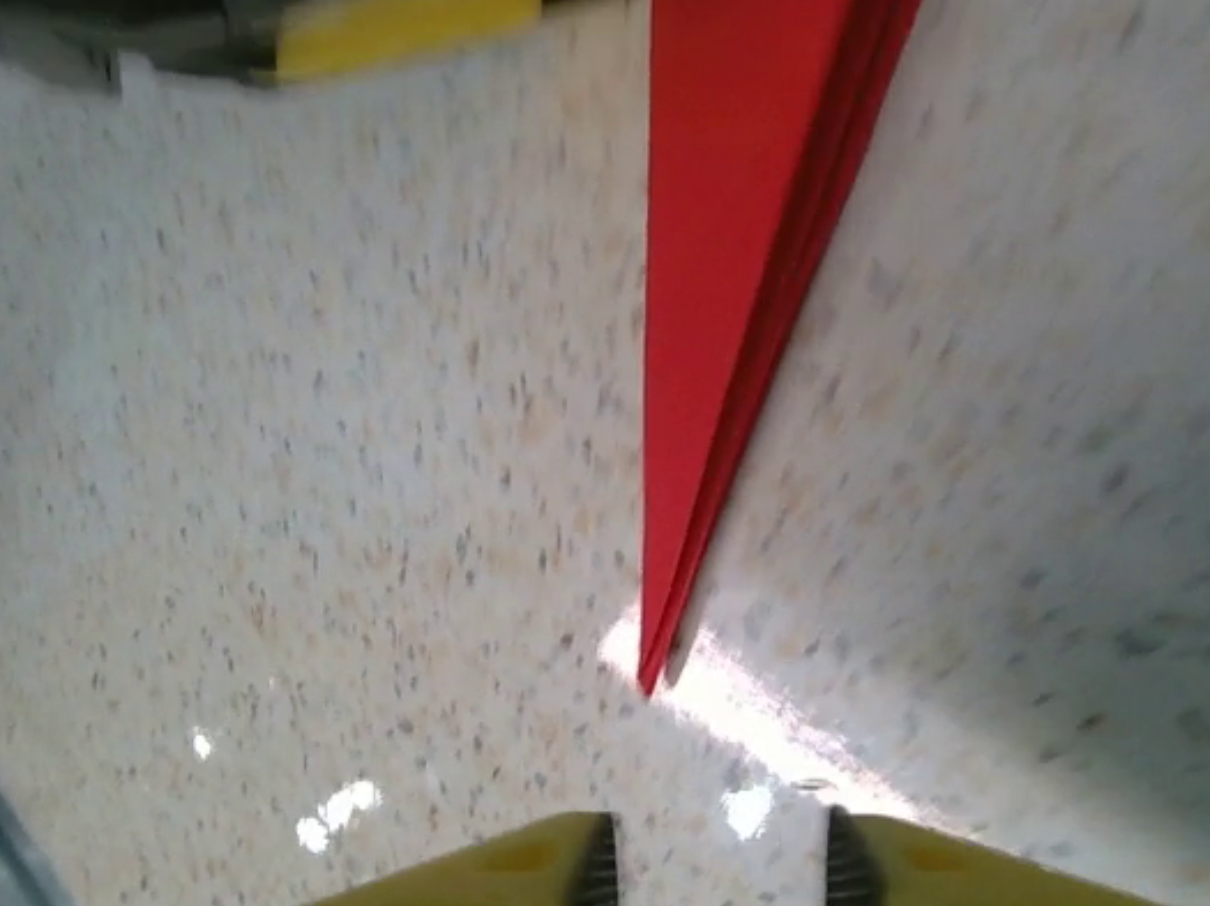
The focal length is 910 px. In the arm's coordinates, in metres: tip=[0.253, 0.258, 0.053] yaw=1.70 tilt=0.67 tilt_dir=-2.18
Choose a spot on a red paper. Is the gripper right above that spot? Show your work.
Red paper: pixel (770, 51)
Where the gripper would land: (883, 748)
Error right in the picture ≈ -0.015 m
Error up in the picture ≈ 0.103 m
Picture right, in the arm's axes = (cos(yaw), sin(yaw)) = (cos(1.70), sin(1.70)) = (-0.129, 0.992)
Picture up, in the arm's axes = (-sin(yaw), cos(yaw)) = (-0.992, -0.129)
Move = error right · picture right + error up · picture up = -0.015 · (-0.129, 0.992) + 0.103 · (-0.992, -0.129) = (-0.100, -0.028) m
Target = tip + move = (0.253, 0.258) + (-0.100, -0.028) = (0.153, 0.230) m
Length of the move = √((-0.100)² + (-0.028)²) = 0.104 m
Lined up (within 0.02 m)? 0.104 ≥ 0.02, so no
